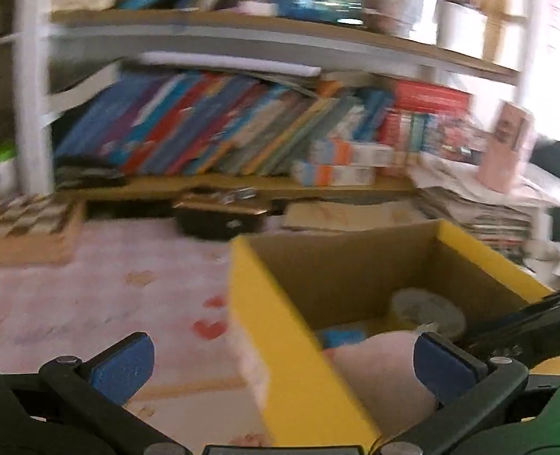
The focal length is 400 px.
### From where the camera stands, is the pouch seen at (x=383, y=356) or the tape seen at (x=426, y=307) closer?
The pouch is nearer.

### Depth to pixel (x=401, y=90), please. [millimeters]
802 millimeters or so.

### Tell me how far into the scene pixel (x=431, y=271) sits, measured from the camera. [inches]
Its depth is about 17.2 inches.

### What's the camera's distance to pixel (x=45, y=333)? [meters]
Its depth is about 0.358 meters.

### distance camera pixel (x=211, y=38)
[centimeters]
About 71.0 centimeters.

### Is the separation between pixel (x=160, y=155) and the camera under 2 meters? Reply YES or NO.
YES

